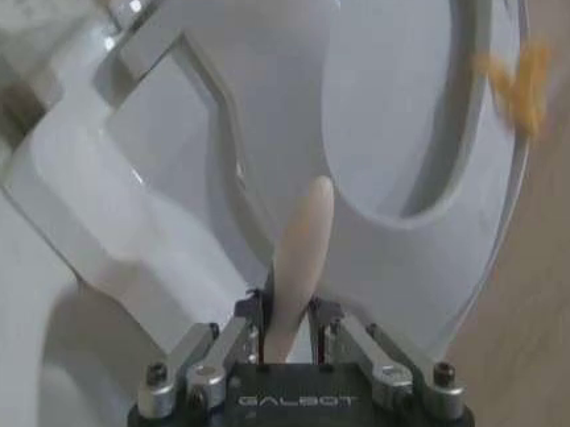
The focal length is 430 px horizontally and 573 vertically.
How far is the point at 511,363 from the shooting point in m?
0.66

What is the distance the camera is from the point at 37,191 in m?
0.27

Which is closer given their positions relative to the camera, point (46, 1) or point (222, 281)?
point (46, 1)

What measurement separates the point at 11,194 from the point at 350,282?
0.901ft

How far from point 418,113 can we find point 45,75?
347 mm

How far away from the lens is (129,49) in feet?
1.08

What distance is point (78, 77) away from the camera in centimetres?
32.8

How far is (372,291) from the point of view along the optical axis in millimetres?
404

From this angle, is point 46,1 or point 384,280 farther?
point 384,280

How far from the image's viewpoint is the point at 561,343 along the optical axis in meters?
0.63

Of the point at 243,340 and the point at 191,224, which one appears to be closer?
the point at 243,340

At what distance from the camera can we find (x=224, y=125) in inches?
14.30

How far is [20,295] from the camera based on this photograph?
23.8 centimetres

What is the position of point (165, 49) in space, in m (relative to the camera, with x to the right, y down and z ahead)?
(-0.095, -0.097, 0.331)

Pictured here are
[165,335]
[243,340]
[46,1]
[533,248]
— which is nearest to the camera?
[243,340]

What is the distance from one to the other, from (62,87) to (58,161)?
0.06 metres

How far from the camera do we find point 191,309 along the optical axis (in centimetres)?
33.4

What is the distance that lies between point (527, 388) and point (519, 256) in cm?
19.0

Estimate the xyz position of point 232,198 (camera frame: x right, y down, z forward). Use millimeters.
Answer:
(-48, -10, 384)

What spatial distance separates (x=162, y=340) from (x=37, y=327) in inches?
4.04

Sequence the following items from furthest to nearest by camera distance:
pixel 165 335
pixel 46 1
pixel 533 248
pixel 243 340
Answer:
1. pixel 533 248
2. pixel 165 335
3. pixel 46 1
4. pixel 243 340

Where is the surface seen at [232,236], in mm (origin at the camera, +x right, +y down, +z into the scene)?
(-49, 15, 391)
